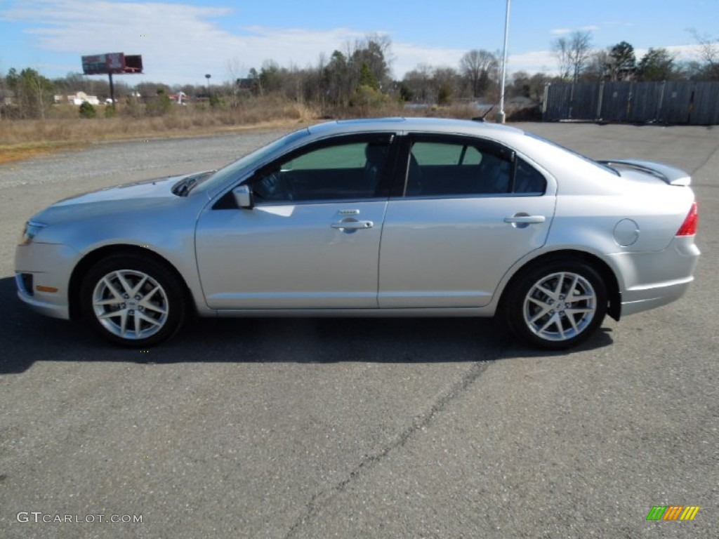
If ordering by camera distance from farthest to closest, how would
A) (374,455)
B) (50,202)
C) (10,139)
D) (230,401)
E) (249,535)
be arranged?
(10,139), (50,202), (230,401), (374,455), (249,535)

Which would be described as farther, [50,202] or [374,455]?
[50,202]

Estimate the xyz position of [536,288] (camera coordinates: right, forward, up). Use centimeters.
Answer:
(129, 396, -14)

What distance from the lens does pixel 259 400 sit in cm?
342

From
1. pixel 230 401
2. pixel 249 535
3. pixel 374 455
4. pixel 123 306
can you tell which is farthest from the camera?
pixel 123 306

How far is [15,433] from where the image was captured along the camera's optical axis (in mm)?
3078

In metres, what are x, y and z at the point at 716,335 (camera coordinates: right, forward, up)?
(2.81, 4.28, -0.52)

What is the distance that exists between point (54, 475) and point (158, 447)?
1.64ft

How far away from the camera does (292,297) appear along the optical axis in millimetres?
3957

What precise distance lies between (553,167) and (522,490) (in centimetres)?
231

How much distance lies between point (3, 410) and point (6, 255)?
395cm

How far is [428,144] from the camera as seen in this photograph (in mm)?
4062

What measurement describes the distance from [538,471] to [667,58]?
64.2m

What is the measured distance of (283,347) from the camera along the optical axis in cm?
415

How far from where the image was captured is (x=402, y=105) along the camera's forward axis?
3778 centimetres

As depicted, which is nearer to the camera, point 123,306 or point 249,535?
point 249,535

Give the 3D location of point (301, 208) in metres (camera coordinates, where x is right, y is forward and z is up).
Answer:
(-0.41, 3.85, 0.43)

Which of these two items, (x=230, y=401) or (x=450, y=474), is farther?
(x=230, y=401)

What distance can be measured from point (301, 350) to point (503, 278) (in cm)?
158

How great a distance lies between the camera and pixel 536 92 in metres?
41.5

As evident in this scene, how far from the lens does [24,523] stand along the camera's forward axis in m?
2.43

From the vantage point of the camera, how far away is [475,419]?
10.5 feet

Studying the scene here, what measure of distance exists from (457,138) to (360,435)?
2.27 meters
